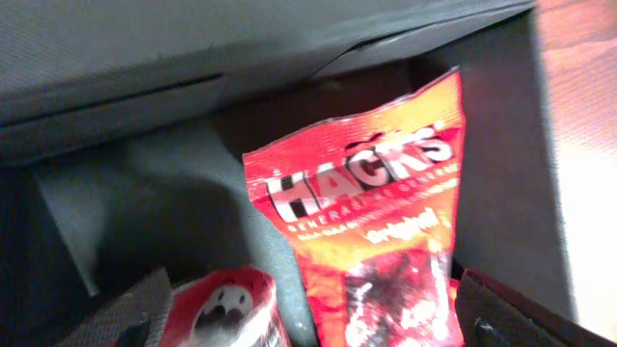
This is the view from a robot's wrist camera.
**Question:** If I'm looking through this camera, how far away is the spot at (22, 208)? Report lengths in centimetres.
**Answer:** 12.0 cm

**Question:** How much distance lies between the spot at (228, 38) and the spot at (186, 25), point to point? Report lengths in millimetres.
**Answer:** 11 mm

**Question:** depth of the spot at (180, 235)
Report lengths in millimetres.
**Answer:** 151 mm

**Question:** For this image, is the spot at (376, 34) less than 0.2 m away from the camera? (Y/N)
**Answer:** Y

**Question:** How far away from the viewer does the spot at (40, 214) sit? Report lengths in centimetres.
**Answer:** 12.6 cm

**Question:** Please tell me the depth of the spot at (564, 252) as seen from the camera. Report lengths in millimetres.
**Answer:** 133 mm

